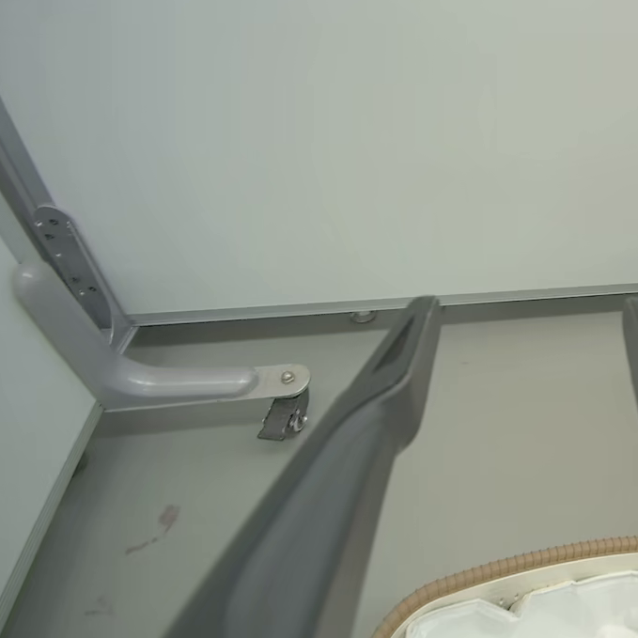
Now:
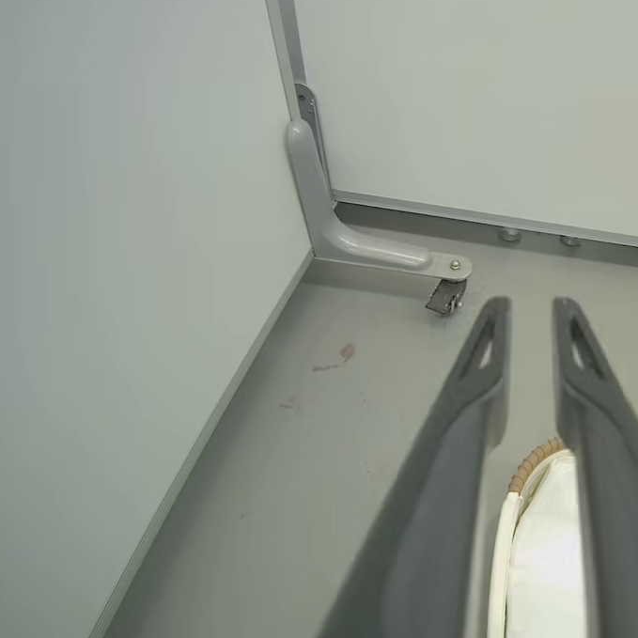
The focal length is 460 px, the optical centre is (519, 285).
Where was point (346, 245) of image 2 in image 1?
[141, 388]
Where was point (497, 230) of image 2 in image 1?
[346, 316]
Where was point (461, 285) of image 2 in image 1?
[301, 397]
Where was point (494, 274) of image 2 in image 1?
[346, 366]
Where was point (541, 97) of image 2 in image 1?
[345, 173]
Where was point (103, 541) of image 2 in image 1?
out of view
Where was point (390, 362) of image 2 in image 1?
[226, 513]
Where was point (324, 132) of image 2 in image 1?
[95, 254]
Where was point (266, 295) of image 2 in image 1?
[28, 487]
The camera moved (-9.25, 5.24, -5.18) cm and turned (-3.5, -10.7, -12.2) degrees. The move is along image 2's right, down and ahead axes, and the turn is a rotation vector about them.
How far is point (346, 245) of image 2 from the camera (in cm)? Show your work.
Same point in image 1: (141, 388)
Lens distortion: too large to triangulate
Depth by eye ≈ 59.0 cm
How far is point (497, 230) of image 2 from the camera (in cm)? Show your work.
Same point in image 1: (346, 316)
Lens distortion: small
Without the rotation = (346, 316) rotated by (3.5, 10.7, 12.2) degrees = (439, 261)
Parallax in x = 439 - 497 = -58 px
Pixels from centre = 439 - 519 = -80 px
Depth = (focal length * move right - pixels from centre * move ahead) / parallax = (460 * (-9.25) - (-80) * (-5.18)) / (-58) = (-4255 - 414.4) / (-58) = -4669.4 / (-58) = 80.5 cm
